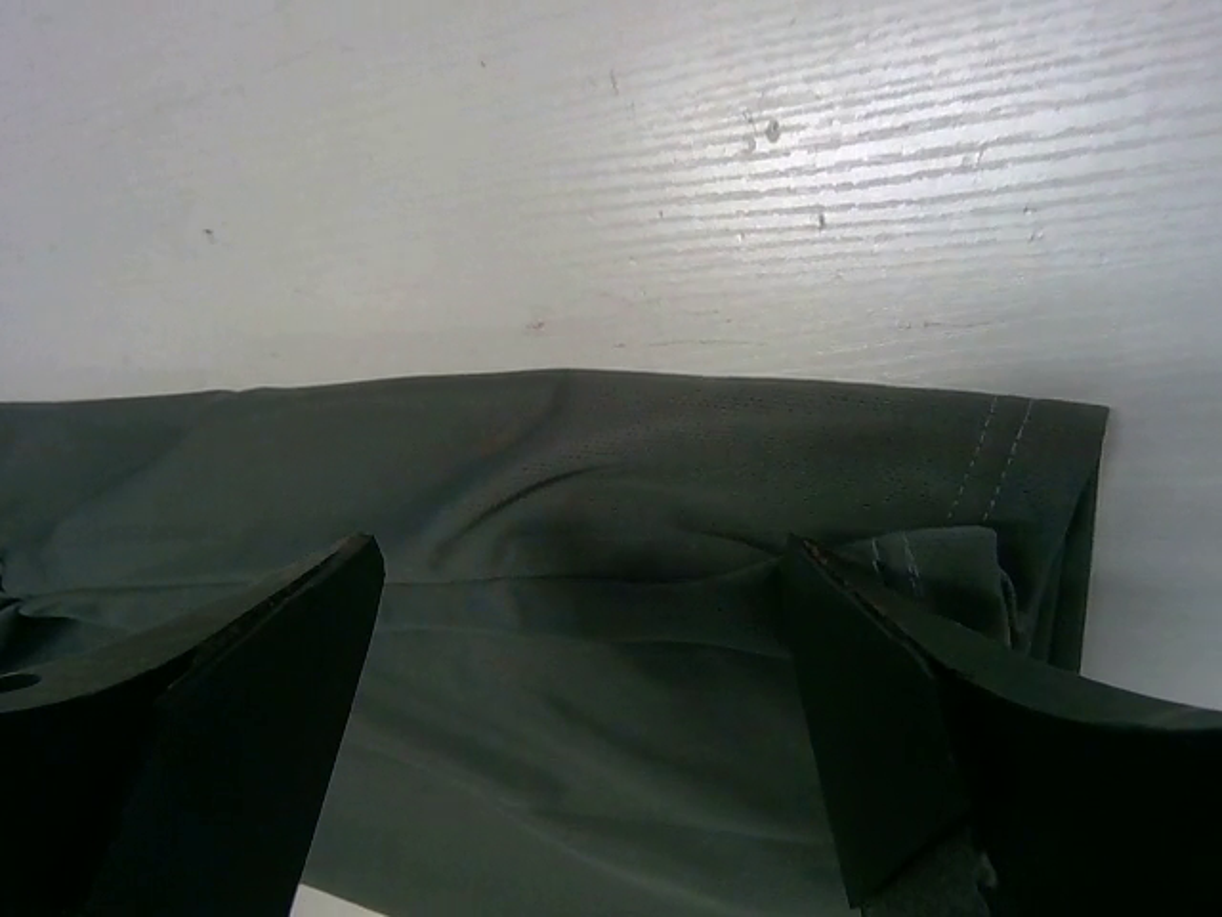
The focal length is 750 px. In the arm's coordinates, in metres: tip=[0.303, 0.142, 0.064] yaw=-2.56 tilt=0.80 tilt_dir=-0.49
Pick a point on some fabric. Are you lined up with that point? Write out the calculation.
Fabric: at (579, 740)
Going straight down, the gripper lands at: (662, 506)
Gap right in the picture ≈ -0.025 m
Gap up in the picture ≈ -0.072 m
Picture right, in the arm's axes = (cos(yaw), sin(yaw)) = (cos(-2.56), sin(-2.56)) = (-0.836, -0.549)
Picture up, in the arm's axes = (-sin(yaw), cos(yaw)) = (0.549, -0.836)
Move = gap right × picture right + gap up × picture up = -0.025 × (-0.836, -0.549) + (-0.072) × (0.549, -0.836) = (-0.019, 0.074) m
Target = tip + move = (0.303, 0.142) + (-0.019, 0.074) = (0.284, 0.216) m
Length of the move = √((-0.019)² + 0.074²) = 0.076 m
Lined up (within 0.02 m)? 0.076 ≥ 0.02, so no
